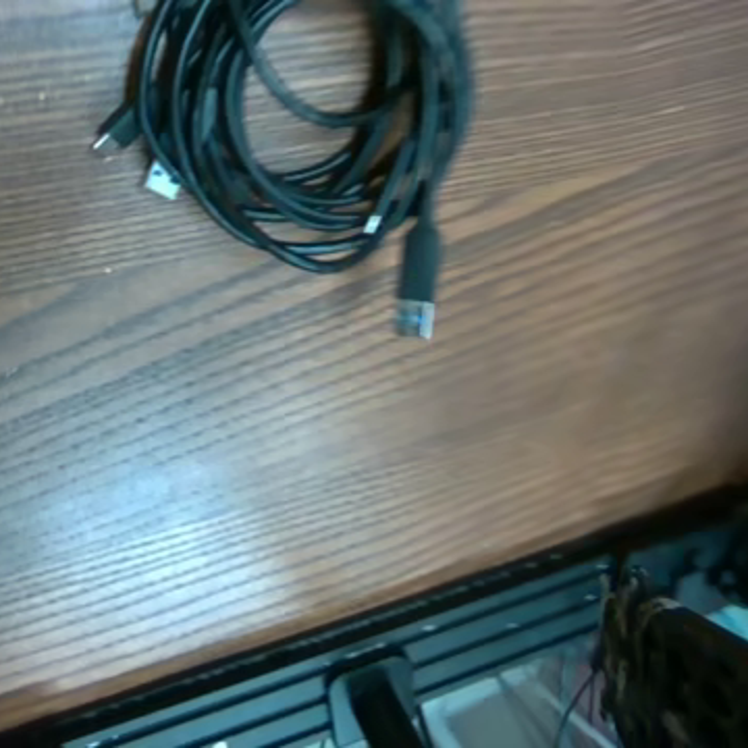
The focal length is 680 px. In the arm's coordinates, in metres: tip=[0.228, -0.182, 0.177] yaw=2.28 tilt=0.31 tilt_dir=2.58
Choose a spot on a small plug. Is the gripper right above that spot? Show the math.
Small plug: pixel (416, 294)
Spot straight below the gripper: (144, 292)
Error right in the picture ≈ 0.092 m
Error up in the picture ≈ 0.006 m
Picture right, in the arm's axes = (cos(yaw), sin(yaw)) = (cos(2.28), sin(2.28)) = (-0.651, 0.759)
Picture up, in the arm's axes = (-sin(yaw), cos(yaw)) = (-0.759, -0.651)
Move = error right × picture right + error up × picture up = 0.092 × (-0.651, 0.759) + 0.006 × (-0.759, -0.651) = (-0.064, 0.066) m
Goal = tip + move = (0.228, -0.182) + (-0.064, 0.066) = (0.164, -0.116) m
Distance to move = √((-0.064)² + 0.066²) = 0.092 m
Lined up (within 0.02 m)? 0.092 ≥ 0.02, so no
